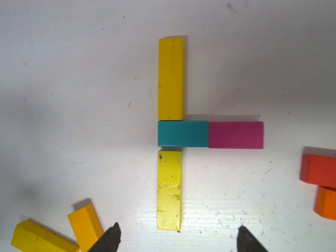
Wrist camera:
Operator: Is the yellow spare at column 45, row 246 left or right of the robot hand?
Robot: Left
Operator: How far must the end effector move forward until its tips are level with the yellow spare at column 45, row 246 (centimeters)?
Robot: 7.5 centimeters
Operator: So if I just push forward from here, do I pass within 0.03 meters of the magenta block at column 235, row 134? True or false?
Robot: False
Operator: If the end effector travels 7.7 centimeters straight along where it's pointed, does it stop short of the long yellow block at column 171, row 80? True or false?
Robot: True
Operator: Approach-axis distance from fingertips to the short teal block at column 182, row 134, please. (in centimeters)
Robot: 11.3 centimeters
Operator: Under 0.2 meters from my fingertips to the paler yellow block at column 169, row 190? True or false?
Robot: True
